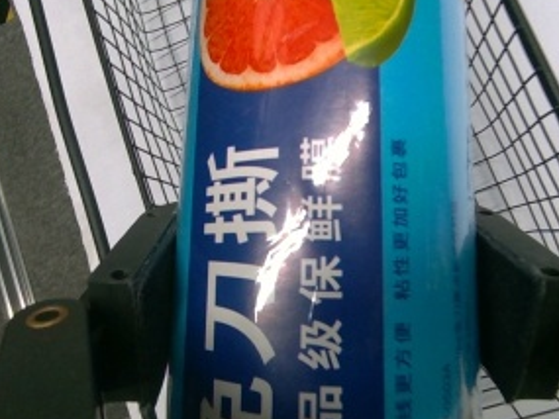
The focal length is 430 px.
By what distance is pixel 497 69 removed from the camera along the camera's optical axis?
0.696 ft

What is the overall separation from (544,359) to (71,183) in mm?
268

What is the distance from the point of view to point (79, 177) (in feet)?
0.411

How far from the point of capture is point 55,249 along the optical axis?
1018mm

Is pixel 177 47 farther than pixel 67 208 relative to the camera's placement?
No

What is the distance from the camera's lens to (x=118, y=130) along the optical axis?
10.21 inches

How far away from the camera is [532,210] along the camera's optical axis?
0.204 metres

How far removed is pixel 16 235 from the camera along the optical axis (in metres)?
1.041

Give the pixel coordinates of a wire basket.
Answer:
(544, 147)

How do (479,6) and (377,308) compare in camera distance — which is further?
(479,6)

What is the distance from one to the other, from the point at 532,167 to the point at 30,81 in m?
1.183

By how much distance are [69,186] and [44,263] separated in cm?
88.3

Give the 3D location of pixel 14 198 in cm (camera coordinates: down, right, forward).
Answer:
(-2.7, -66.5, 104.9)

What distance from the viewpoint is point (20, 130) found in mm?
1057

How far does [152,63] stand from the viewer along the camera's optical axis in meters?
0.255

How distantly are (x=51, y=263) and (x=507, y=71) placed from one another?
3.491 feet

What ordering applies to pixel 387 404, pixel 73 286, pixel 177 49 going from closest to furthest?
pixel 387 404 < pixel 177 49 < pixel 73 286

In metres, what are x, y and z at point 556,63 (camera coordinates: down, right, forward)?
(-0.071, 0.134, 0.207)
